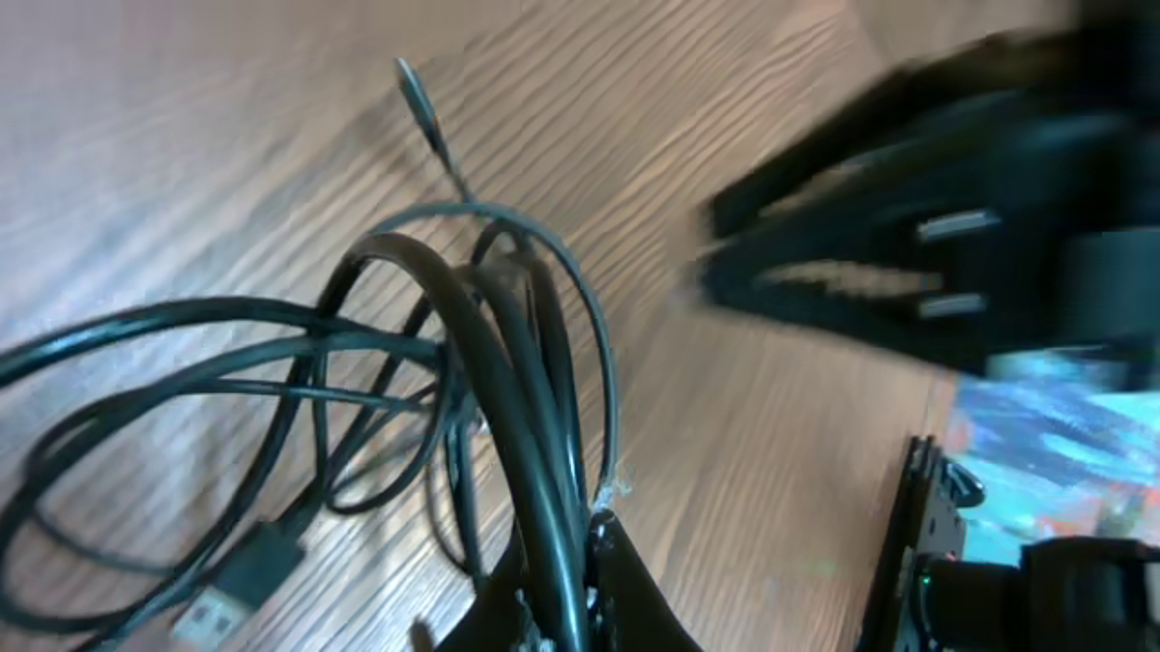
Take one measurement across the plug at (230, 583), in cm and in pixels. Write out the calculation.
Real size: about 2.0 cm
Endpoints: (216, 569), (256, 609)
Apparent size = sqrt((256 - 216)^2 + (609 - 569)^2) = 57 px
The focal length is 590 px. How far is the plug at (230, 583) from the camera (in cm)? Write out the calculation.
Depth = focal length * real size / apparent size = 590 * 2.0 / 57 = 20.7 cm
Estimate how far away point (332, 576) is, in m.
0.23
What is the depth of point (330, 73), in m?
0.28
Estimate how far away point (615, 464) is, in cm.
33.0
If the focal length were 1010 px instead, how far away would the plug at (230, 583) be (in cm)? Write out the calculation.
Depth = focal length * real size / apparent size = 1010 * 2.0 / 57 = 35.4 cm
